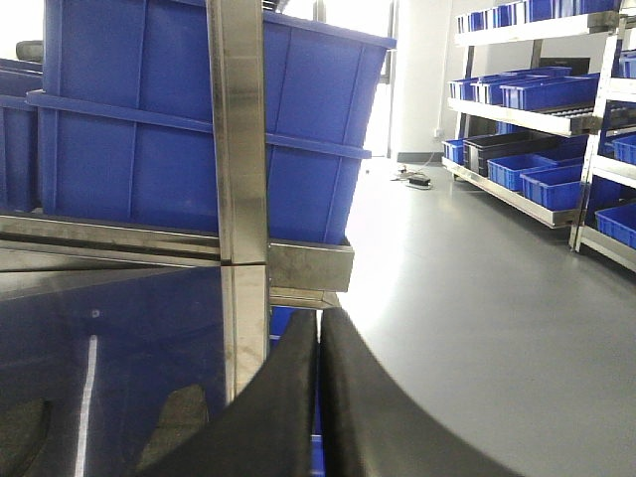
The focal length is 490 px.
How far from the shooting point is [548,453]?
160.5 centimetres

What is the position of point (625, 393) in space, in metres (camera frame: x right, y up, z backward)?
(1.177, -0.647, -1.896)

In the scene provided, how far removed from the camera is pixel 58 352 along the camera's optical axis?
1.470 ft

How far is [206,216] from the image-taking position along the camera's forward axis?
2.407ft

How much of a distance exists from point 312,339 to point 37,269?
63.7cm

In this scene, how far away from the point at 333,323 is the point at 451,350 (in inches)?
86.07

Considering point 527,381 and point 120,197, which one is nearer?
point 120,197

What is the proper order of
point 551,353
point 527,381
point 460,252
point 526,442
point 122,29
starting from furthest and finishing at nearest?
point 460,252 → point 551,353 → point 527,381 → point 526,442 → point 122,29

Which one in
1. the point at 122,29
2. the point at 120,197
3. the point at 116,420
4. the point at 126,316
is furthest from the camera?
the point at 120,197

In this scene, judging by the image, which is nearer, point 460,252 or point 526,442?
point 526,442

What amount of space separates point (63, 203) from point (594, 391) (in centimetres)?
198.1

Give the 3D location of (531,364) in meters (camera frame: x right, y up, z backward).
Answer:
(0.888, -0.585, -2.066)

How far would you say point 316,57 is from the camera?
2.247 ft

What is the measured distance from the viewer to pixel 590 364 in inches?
81.40

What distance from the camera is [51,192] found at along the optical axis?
700 millimetres

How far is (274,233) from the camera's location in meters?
0.763

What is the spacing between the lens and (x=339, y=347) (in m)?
0.097

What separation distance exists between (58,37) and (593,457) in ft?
6.027

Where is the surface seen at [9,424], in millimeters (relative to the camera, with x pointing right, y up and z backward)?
(-215, -140, -345)

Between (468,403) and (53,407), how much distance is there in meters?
1.718

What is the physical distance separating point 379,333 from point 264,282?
174.8 cm

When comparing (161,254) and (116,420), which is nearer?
(116,420)

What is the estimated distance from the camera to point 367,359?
0.092 m
